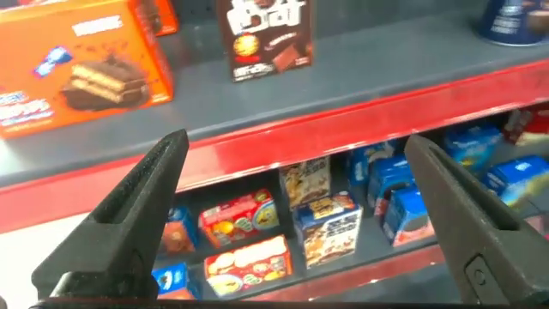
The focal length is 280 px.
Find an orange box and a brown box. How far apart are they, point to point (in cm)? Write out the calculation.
Orange box: at (76, 64), depth ≈ 24.0 cm
Brown box: at (262, 39), depth ≈ 27.0 cm
Difference across the image ≈ 16.2 cm
Depth difference = 27.0 − 24.0 = 3.0 cm
Total distance = √(difference across the image² + depth difference²) = √(16.2² + 3.0²) = 16.5 cm
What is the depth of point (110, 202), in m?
0.080
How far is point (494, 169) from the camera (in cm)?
55.1
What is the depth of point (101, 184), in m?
0.244
